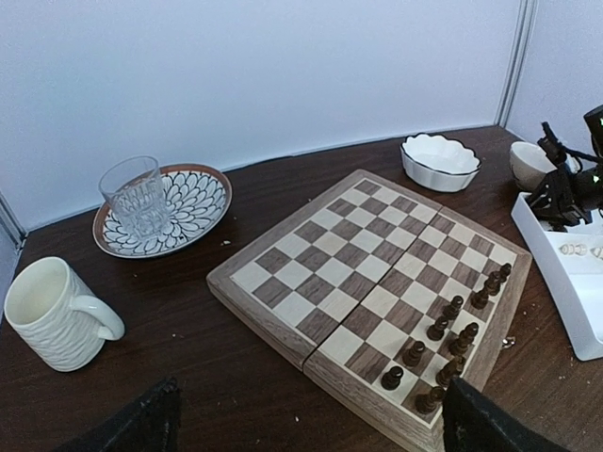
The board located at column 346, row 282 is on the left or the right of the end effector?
Right.

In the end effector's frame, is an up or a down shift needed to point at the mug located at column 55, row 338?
Down.

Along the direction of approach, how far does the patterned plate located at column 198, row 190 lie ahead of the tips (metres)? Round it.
0.38 metres.

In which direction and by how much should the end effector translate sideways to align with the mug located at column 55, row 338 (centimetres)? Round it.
Left 24 centimetres.

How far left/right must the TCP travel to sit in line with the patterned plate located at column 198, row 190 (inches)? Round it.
Left 7 inches.

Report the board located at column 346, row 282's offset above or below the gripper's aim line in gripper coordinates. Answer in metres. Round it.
Down 0.09 metres.

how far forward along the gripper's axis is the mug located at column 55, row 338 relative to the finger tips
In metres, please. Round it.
0.10 metres.

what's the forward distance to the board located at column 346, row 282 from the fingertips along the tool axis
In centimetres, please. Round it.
21 centimetres.

